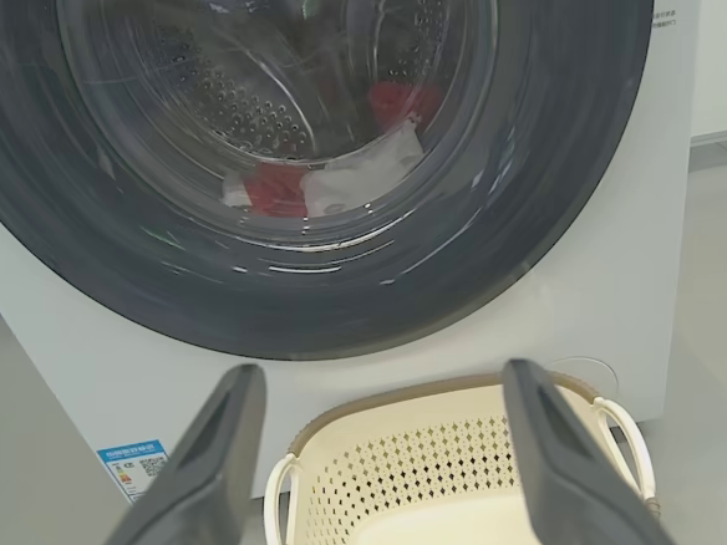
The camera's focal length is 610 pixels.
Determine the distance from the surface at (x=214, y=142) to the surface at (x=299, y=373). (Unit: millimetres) 211 millimetres
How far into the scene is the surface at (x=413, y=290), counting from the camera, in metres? 0.471 metres
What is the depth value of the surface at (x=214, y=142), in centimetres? 49.6 centimetres
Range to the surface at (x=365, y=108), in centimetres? 50.4 centimetres
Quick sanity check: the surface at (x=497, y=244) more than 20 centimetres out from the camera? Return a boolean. true
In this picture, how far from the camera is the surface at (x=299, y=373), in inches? 21.7 inches
